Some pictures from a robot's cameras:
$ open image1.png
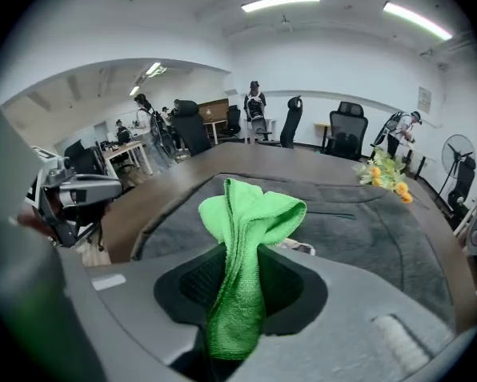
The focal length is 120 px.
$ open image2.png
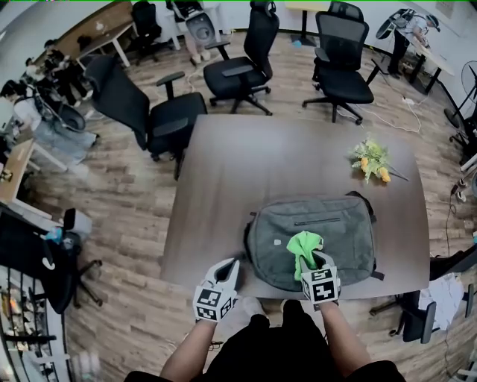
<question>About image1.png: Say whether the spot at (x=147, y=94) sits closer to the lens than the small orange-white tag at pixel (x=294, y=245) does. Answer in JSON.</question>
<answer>{"value": false}</answer>
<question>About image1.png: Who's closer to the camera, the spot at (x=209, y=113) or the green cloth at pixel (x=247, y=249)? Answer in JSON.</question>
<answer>{"value": "green cloth at pixel (x=247, y=249)"}</answer>
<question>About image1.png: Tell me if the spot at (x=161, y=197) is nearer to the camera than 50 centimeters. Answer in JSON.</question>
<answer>{"value": true}</answer>
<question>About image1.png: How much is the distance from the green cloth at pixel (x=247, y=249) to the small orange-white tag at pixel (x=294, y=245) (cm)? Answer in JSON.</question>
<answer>{"value_cm": 9.6}</answer>
